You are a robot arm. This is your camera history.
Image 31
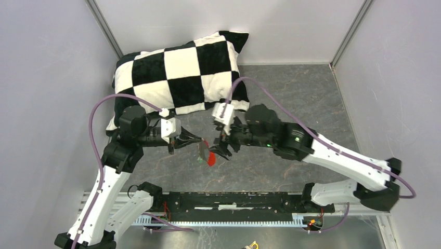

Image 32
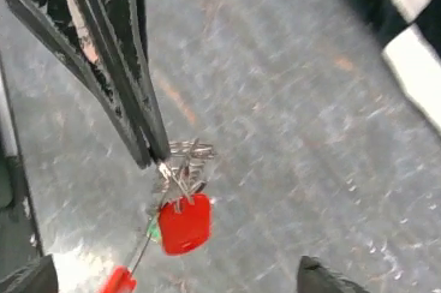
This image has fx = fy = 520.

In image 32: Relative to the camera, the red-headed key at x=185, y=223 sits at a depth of 198 mm.
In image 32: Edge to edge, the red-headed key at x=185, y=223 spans 21 mm.
